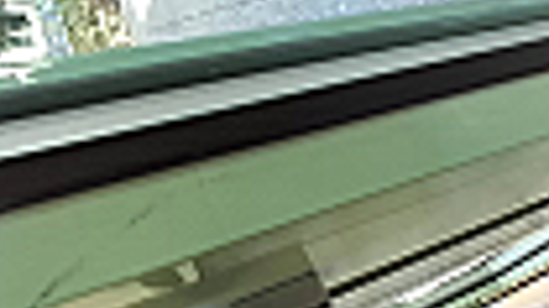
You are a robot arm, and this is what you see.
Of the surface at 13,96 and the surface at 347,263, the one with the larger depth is the surface at 347,263.
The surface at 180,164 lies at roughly 15.4 cm from the camera.
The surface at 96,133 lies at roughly 15.7 cm from the camera.
